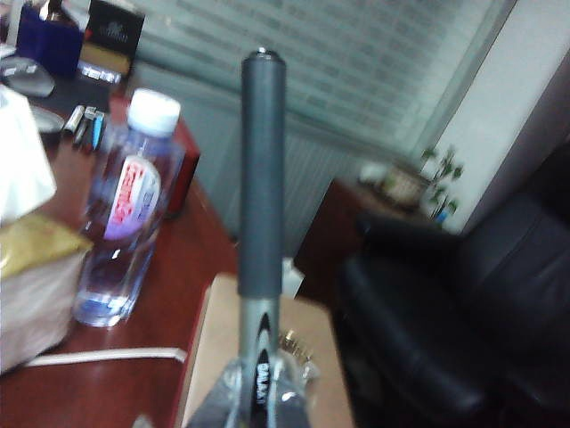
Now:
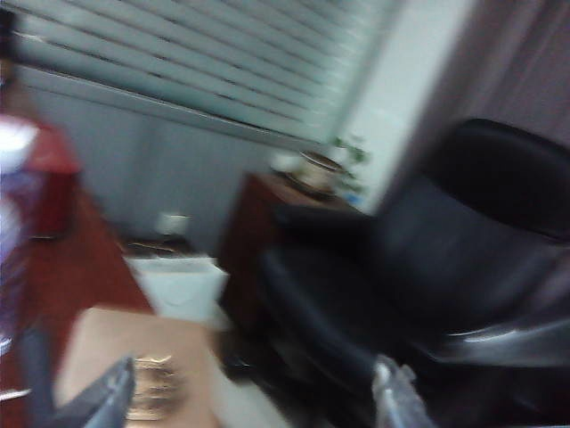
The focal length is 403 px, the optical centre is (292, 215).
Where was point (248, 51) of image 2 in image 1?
[343, 57]
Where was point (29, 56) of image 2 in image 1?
[144, 55]
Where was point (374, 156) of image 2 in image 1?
[465, 171]
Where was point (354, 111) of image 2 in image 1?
[446, 123]
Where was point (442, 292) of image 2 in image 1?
[537, 323]
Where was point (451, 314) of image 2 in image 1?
[547, 348]
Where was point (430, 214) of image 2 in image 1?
[529, 236]
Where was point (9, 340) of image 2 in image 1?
[132, 302]
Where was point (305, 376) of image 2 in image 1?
[374, 394]
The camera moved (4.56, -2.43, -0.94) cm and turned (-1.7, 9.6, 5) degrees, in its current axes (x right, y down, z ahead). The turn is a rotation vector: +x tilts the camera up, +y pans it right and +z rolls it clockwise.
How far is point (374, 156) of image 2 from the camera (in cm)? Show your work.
In image 1: (465, 171)
Lens distortion: small
Without the rotation = (465, 171) rotated by (1.7, -9.6, -5) degrees = (386, 150)
Parallax in x = 386 - 374 = 12 px
Pixels from centre = 386 - 292 = 94 px
Depth = (focal length * move right - pixels from centre * move ahead) / parallax = (403 * 4.56 - 94 * (-0.94)) / 12 = (1837.68 - (-88.36)) / 12 = 1926.04 / 12 = 160.5 cm
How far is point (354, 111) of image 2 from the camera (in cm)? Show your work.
In image 1: (446, 123)
Lens distortion: small
Without the rotation = (446, 123) rotated by (1.7, -9.6, -5) degrees = (365, 105)
Parallax in x = 365 - 354 = 11 px
Pixels from centre = 365 - 292 = 73 px
Depth = (focal length * move right - pixels from centre * move ahead) / parallax = (403 * 4.56 - 73 * (-0.94)) / 11 = (1837.68 - (-68.62)) / 11 = 1906.3 / 11 = 173.3 cm
